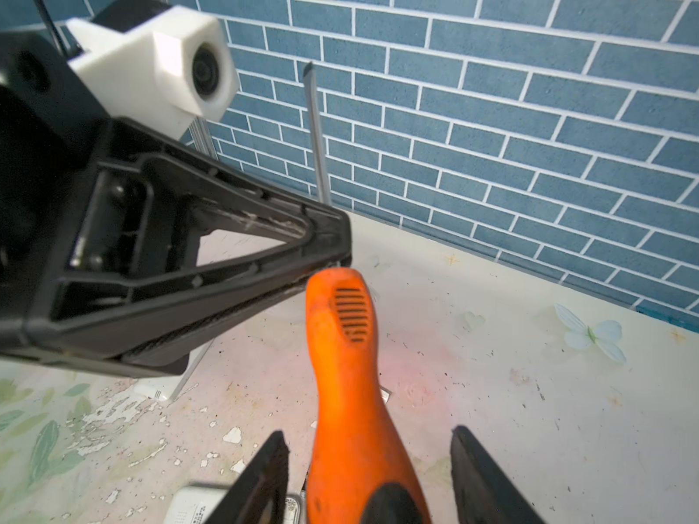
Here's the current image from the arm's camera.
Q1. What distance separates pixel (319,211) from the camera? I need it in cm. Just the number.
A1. 10.4

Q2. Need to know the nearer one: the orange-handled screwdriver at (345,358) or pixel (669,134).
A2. orange-handled screwdriver at (345,358)

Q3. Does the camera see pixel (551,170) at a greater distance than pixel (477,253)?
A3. no

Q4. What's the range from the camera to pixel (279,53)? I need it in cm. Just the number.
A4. 58.5

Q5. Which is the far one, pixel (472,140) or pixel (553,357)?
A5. pixel (472,140)

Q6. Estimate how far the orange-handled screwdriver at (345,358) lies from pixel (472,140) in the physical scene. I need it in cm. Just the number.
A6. 51.3

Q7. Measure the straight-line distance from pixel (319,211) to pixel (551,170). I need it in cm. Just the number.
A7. 50.4

